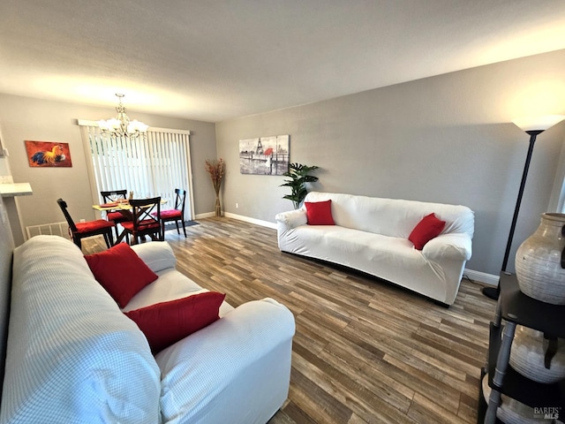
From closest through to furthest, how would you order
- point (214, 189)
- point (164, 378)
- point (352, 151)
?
point (164, 378), point (352, 151), point (214, 189)

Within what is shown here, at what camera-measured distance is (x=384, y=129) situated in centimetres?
325

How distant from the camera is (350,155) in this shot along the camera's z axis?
3.63 metres

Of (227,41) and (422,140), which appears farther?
(422,140)

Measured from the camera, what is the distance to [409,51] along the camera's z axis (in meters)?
2.18

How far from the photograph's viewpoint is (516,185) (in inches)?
96.4

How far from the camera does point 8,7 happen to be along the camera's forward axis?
5.08 feet

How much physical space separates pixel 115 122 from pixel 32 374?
386 centimetres

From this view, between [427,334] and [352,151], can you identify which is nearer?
[427,334]

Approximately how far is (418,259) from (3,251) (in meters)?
3.19

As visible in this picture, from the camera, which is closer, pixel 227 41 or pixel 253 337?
pixel 253 337

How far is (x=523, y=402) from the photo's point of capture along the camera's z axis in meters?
0.98

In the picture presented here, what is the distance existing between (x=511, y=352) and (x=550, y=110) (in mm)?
2563

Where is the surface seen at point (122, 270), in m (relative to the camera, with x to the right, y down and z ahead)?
(-1.14, 0.42, 1.61)

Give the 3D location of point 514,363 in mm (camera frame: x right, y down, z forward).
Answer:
(1118, 730, 1092)

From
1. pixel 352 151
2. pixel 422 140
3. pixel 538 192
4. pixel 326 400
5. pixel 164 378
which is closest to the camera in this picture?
pixel 164 378

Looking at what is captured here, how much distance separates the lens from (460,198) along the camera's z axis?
279 cm

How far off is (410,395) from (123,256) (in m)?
2.17

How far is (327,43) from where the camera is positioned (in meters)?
2.03

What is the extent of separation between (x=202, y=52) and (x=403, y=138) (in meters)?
2.65

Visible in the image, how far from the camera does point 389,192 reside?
3.33 metres

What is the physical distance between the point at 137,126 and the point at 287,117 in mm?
2541

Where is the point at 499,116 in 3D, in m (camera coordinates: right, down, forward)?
(2.37, -1.05, 2.47)
